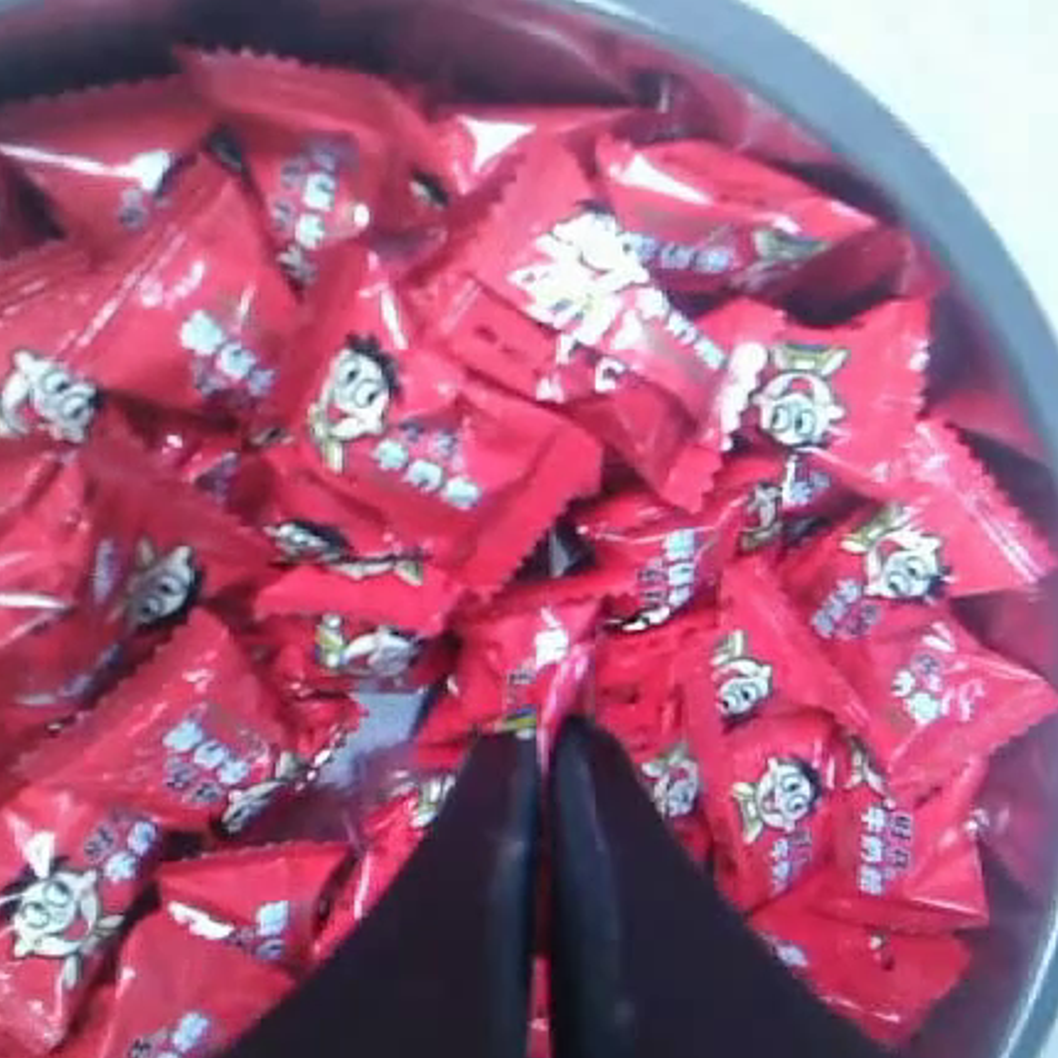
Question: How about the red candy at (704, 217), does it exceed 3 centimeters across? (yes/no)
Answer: no

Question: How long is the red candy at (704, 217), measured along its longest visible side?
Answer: Taking its longest dimension, the red candy at (704, 217) measures about 3.2 centimeters.

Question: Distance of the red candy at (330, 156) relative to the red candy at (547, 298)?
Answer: A string stretched from the red candy at (547, 298) to the red candy at (330, 156) would measure 3.1 centimeters.

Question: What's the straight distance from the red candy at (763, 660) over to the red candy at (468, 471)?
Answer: The distance of the red candy at (763, 660) from the red candy at (468, 471) is about 6.7 centimeters.

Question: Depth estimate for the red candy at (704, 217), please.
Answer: The picture puts the red candy at (704, 217) at a depth of 15.5 centimeters.

